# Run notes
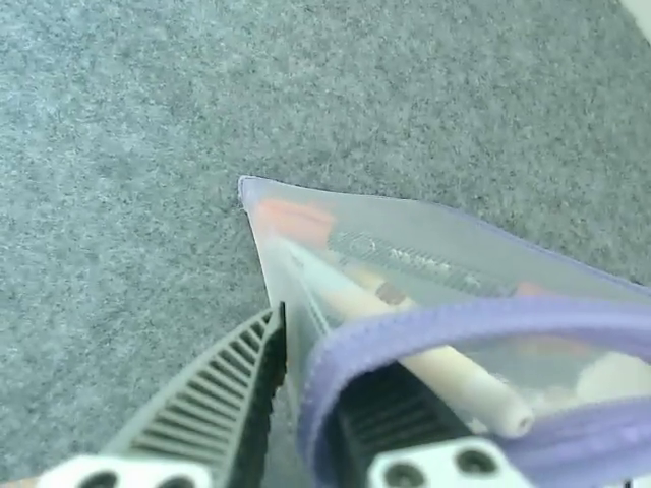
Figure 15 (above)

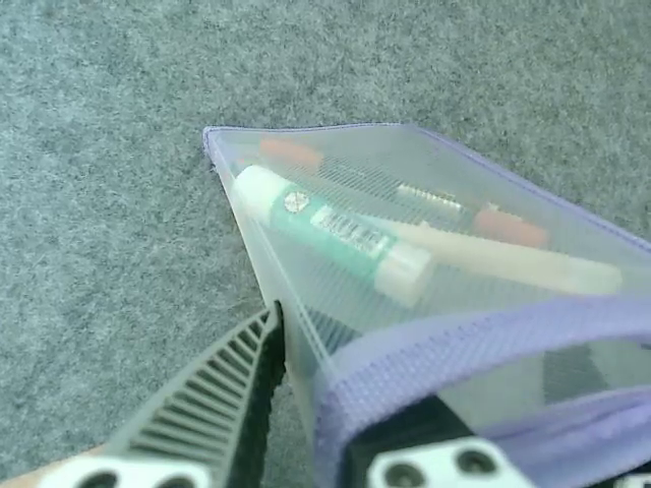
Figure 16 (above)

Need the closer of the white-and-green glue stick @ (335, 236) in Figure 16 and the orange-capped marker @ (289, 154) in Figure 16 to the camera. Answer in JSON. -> {"answer": "white-and-green glue stick"}
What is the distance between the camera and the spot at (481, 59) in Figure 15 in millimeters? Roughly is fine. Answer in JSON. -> {"answer_mm": 336}
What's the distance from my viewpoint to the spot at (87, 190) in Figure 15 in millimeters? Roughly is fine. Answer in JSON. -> {"answer_mm": 256}
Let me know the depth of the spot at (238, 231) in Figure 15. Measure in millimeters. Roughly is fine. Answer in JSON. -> {"answer_mm": 279}
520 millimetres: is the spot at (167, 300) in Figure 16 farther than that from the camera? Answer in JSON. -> {"answer": false}
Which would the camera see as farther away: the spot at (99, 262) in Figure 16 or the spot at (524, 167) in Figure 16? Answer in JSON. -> {"answer": "spot at (524, 167) in Figure 16"}
